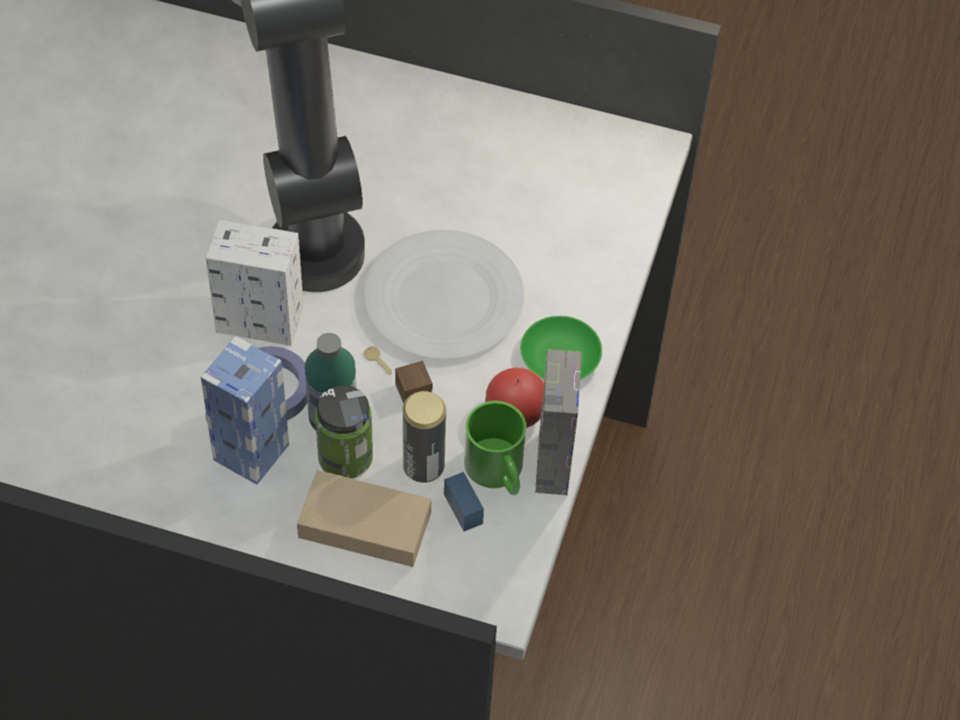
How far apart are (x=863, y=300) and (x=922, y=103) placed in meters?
0.512

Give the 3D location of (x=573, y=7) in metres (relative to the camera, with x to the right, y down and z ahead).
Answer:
(0.126, -0.477, 2.684)

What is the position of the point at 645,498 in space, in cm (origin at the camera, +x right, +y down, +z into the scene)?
(28.1, 23.5, 336.6)

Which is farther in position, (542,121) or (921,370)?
(921,370)

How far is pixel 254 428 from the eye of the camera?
2369mm

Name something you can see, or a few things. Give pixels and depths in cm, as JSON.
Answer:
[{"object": "box", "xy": [364, 518], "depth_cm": 240.3}, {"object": "plate", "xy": [444, 294], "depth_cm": 263.7}]

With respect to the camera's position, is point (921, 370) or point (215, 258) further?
point (921, 370)

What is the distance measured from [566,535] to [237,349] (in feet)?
3.618

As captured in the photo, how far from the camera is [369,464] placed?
247.4cm

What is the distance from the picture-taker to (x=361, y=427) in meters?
2.391

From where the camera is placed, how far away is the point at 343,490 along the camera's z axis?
242.4 centimetres

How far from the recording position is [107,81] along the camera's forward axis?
2.838 meters

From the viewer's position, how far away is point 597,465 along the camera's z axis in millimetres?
3400

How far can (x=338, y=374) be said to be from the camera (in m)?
2.413

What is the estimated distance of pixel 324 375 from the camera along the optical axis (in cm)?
241.1

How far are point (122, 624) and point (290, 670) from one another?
18.8cm

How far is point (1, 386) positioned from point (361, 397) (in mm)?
488
